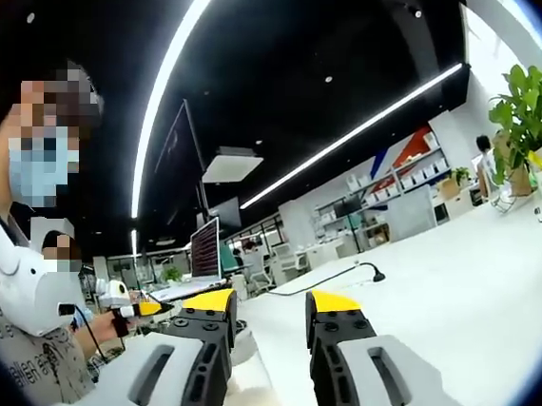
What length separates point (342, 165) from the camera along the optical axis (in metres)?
5.179

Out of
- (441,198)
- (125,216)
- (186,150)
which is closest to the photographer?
(186,150)

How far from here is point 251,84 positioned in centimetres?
224.9

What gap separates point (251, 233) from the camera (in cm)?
559.9

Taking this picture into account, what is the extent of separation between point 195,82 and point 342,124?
2.822 metres

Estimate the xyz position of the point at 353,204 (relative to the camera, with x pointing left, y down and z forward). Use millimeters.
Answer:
(-1649, 40, 3789)

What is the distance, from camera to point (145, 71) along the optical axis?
4.951ft

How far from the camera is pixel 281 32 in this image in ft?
5.256

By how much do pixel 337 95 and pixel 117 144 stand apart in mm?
3515

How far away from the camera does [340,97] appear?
9.309ft

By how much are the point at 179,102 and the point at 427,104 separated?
489.3 centimetres

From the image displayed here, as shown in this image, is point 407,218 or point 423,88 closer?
point 407,218

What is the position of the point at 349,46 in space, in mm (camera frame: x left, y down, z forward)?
(-1027, -2059, 1876)

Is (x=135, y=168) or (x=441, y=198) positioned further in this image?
(x=135, y=168)

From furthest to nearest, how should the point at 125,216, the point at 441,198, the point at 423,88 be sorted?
the point at 125,216
the point at 423,88
the point at 441,198

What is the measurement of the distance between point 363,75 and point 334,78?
0.555m

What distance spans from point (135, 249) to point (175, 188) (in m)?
5.448

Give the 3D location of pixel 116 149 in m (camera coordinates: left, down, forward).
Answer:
(2.380, -0.813, 2.328)

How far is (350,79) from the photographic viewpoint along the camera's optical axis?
248.1cm

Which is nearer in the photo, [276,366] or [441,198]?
[276,366]

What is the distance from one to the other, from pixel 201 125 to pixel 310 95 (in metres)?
1.699

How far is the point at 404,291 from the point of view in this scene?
320 millimetres

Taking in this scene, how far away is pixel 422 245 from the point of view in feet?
1.919
